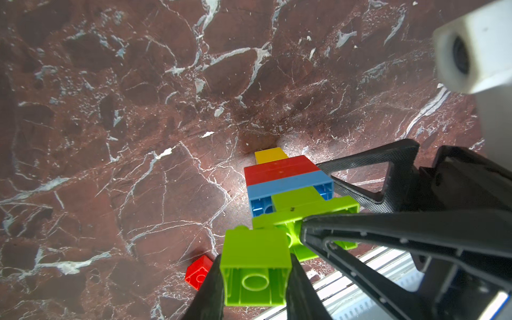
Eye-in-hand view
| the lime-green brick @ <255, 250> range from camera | 8 centimetres |
